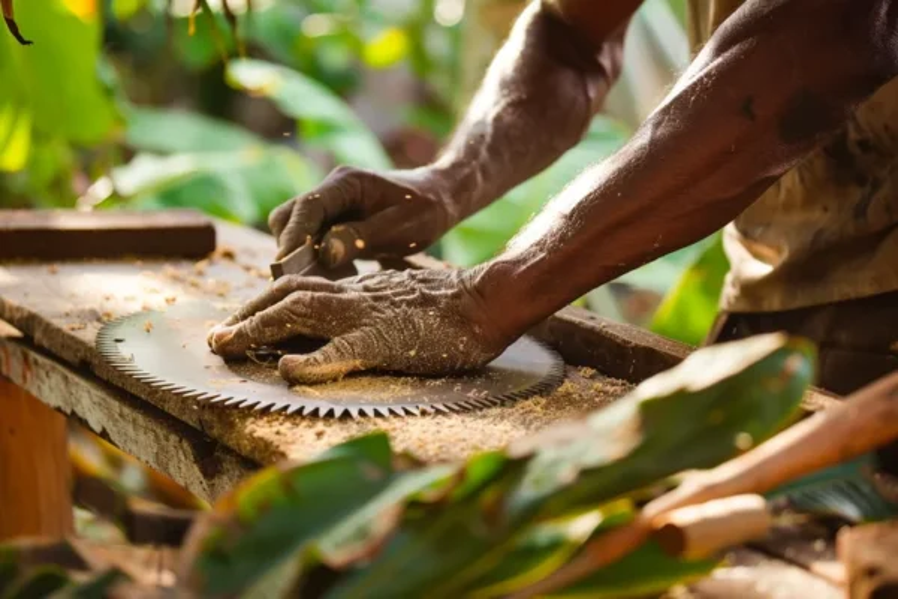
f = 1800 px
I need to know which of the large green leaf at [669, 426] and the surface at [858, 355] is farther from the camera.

The surface at [858, 355]

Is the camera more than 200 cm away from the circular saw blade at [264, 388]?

Nope

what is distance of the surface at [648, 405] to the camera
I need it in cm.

86.6 cm

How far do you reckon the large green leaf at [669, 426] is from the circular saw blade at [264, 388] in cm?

36.5 cm

